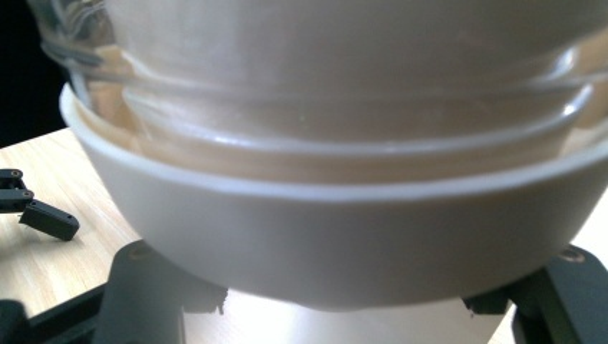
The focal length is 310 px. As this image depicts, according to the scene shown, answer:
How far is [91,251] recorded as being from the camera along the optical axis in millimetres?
265

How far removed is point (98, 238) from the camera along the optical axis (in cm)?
27.8

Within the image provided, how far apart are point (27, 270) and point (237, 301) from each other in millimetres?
176

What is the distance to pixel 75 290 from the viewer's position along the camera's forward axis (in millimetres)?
233

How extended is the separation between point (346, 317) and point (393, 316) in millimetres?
30

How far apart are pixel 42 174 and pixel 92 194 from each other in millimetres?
88

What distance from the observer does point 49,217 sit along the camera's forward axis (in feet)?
0.851

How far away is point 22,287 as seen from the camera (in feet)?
0.775

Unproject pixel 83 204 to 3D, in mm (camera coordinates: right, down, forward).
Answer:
(-225, 33, 317)

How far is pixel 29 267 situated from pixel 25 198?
0.184ft

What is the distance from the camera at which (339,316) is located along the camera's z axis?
19.9 cm

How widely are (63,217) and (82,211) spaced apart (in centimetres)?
4.6

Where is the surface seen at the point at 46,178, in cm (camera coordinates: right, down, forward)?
(-29.5, 0.8, 35.5)

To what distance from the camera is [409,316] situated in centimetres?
19.5

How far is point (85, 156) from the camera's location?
398 millimetres

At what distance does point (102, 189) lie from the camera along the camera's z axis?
33.8 cm

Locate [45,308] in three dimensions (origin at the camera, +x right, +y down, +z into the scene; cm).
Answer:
(-18.4, 9.8, 22.0)
